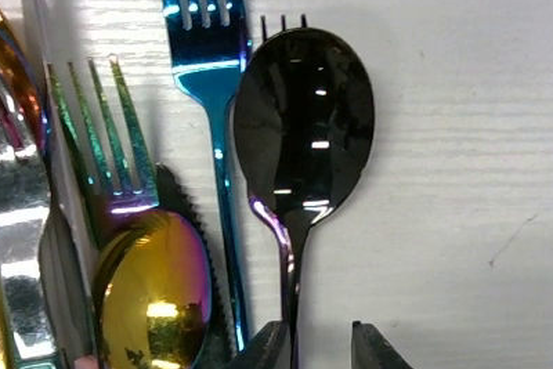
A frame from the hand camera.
In a mirror-image copy of the picture, is the black spoon @ (x=302, y=96) farther left than the blue fork @ (x=199, y=14)?
Yes
Scanning the image like a line of Arabic text, which would you come to first, the blue fork @ (x=199, y=14) or the black spoon @ (x=302, y=96)?
The black spoon
